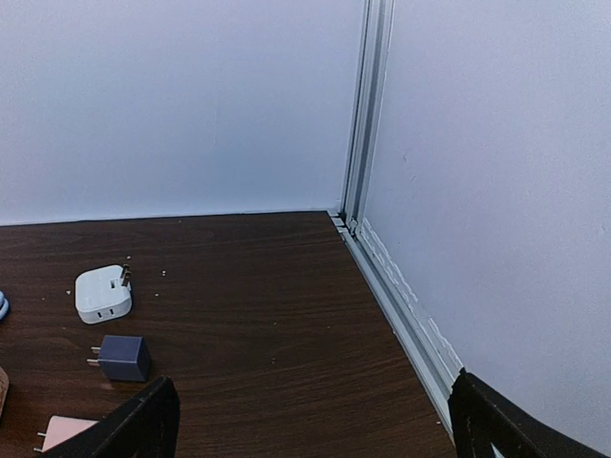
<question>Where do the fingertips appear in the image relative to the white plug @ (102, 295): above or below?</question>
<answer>In the image, the fingertips are below the white plug @ (102, 295).</answer>
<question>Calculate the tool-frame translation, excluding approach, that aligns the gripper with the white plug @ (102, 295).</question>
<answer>It's 200 mm left and 77 mm down in the gripper's frame.</answer>
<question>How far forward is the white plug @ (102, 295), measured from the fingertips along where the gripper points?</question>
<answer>149 mm or so.</answer>
